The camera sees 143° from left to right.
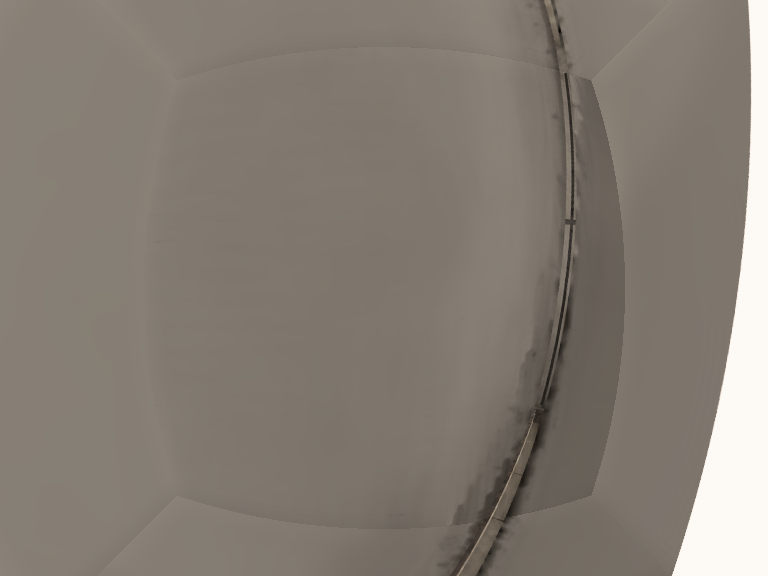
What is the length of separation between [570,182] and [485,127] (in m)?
2.220

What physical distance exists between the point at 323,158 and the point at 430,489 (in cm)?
26.6

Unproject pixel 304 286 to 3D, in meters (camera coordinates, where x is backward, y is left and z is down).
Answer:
(-0.090, 0.024, 0.000)

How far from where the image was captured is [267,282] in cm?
7.8

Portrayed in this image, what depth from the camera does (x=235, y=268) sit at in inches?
2.74

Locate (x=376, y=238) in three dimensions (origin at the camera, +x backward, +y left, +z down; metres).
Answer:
(-0.116, 0.003, -0.019)

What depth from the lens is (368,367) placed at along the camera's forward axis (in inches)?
4.85

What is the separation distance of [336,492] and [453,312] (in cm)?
12.7

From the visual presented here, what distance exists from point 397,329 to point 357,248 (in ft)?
0.156

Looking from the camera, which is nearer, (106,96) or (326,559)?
(106,96)

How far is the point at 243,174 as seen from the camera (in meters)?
0.067

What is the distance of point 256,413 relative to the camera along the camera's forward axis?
0.079 metres

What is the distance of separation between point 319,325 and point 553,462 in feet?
0.320

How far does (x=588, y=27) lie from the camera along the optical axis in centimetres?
5.9

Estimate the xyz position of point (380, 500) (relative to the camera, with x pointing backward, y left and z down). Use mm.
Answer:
(-153, 2, 127)

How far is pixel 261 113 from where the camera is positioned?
0.218ft

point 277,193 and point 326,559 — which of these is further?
point 326,559

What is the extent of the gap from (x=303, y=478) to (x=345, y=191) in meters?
0.105

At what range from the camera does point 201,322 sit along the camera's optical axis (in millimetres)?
63

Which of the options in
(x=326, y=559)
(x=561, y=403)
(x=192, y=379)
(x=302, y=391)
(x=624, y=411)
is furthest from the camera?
(x=561, y=403)

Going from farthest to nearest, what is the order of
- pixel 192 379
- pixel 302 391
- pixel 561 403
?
pixel 561 403 → pixel 302 391 → pixel 192 379

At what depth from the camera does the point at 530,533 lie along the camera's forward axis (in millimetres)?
63

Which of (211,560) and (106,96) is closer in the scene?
(106,96)
